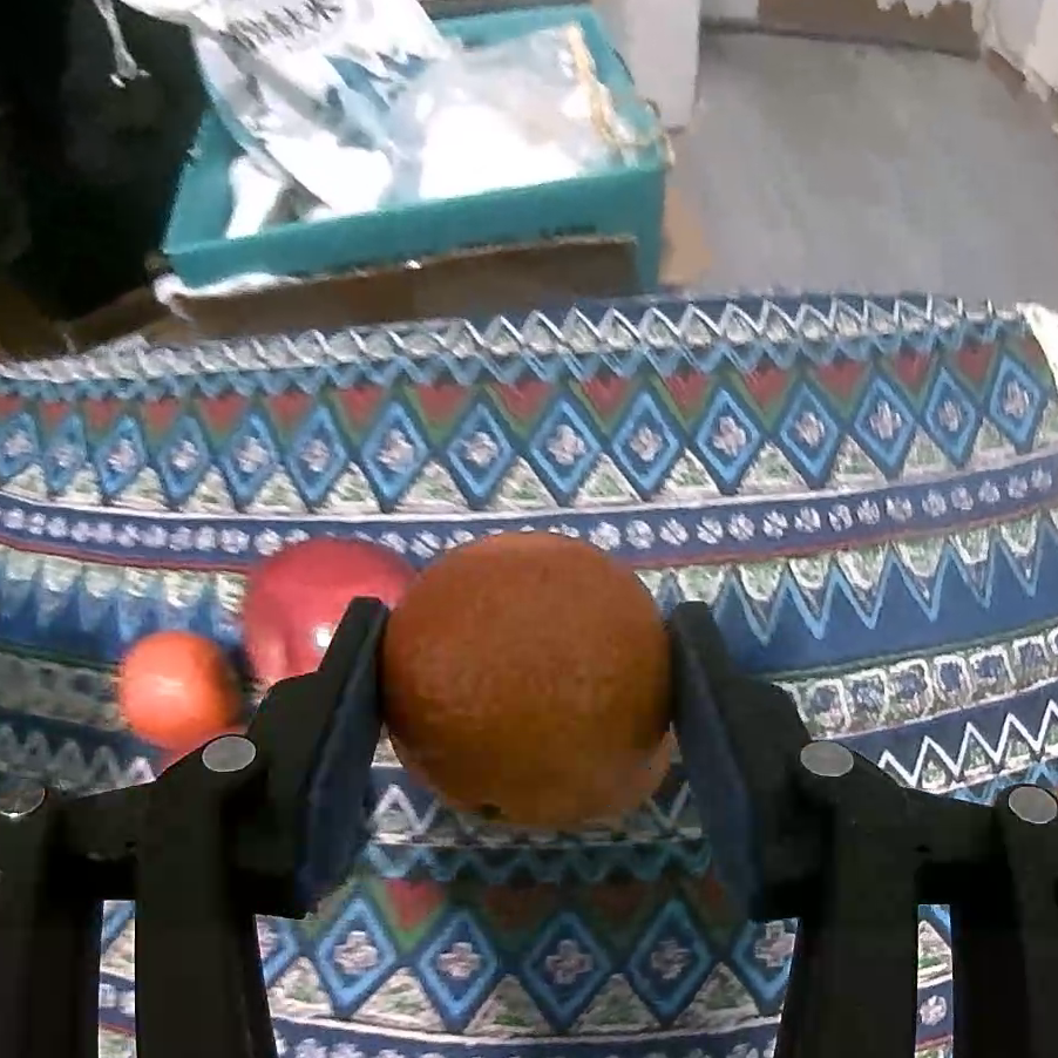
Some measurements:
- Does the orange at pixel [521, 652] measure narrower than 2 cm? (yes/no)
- no
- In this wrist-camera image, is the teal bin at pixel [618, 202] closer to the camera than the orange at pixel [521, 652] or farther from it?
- farther
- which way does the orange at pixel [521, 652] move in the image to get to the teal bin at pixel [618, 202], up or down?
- up
